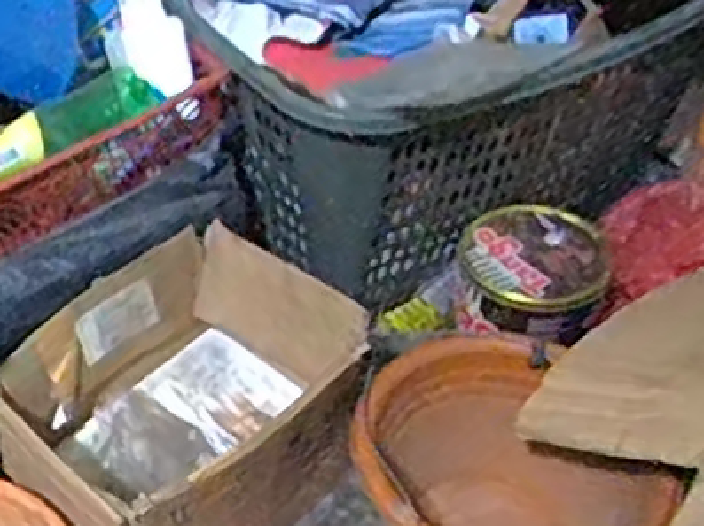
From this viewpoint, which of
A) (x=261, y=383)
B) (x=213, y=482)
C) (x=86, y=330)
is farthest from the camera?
(x=261, y=383)

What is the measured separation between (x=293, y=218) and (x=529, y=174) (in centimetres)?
24.5

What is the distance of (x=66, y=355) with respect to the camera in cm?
89.5

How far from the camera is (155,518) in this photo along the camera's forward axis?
75.2 cm

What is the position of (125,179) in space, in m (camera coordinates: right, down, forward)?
(-0.219, -0.080, 0.963)

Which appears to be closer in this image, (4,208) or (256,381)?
(4,208)

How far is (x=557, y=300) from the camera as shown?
98.6cm

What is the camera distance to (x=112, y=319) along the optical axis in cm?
93.5

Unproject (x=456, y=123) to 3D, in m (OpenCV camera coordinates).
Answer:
(0.091, -0.125, 0.976)

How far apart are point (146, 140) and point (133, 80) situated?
5.6cm

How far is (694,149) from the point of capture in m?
1.10

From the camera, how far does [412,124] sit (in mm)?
888

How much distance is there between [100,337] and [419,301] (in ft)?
1.17

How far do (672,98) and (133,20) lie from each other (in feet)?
1.76

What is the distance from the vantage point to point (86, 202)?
3.126ft

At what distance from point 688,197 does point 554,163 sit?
0.454 ft

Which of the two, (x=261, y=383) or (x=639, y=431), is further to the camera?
(x=261, y=383)

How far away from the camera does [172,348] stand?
1.00 metres

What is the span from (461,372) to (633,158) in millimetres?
327

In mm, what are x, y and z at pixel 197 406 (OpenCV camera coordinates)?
(-155, 143, 988)

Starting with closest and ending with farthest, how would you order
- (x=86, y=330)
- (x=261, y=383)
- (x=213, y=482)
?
(x=213, y=482) < (x=86, y=330) < (x=261, y=383)

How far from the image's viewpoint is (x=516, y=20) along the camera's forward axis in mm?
1119

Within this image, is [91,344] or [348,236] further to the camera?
[348,236]
